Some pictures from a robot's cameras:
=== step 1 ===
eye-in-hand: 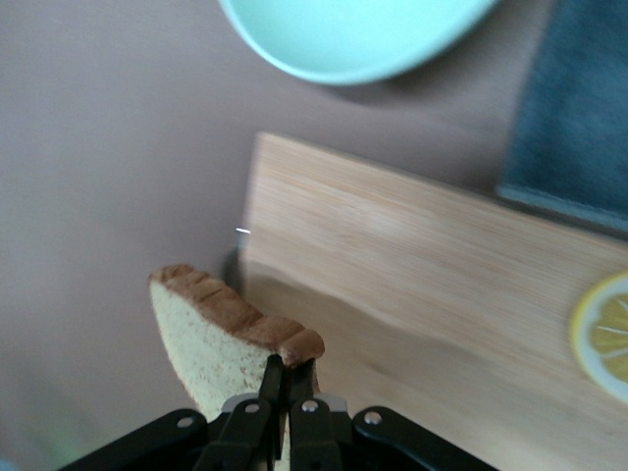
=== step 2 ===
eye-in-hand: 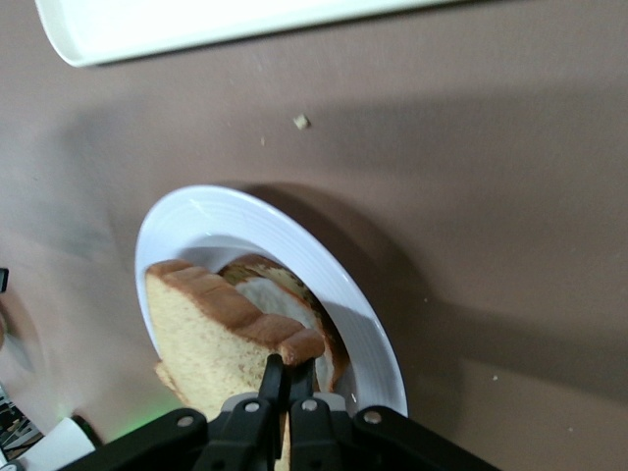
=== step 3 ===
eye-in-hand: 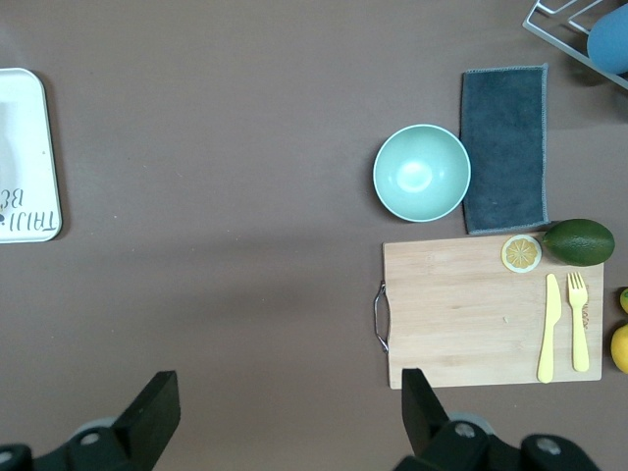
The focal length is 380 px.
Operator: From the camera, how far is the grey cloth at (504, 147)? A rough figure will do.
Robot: ~56 cm.
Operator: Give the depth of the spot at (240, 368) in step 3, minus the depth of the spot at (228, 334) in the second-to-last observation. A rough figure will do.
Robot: 46 cm.
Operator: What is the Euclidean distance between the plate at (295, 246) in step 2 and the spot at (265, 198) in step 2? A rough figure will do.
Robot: ~6 cm.
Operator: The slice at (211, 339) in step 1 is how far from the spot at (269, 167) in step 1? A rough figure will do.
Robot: ~10 cm.
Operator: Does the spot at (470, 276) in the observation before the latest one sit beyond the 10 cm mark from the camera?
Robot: Yes.
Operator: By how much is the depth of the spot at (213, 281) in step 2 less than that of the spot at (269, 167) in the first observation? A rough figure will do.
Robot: 3 cm.
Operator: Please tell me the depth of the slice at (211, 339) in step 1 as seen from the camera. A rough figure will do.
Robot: ~18 cm.
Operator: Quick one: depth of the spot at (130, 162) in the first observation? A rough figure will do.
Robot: ~31 cm.
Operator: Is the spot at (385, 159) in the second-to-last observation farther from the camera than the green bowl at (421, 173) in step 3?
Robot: No.
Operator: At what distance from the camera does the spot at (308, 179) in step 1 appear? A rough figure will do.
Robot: ~21 cm.
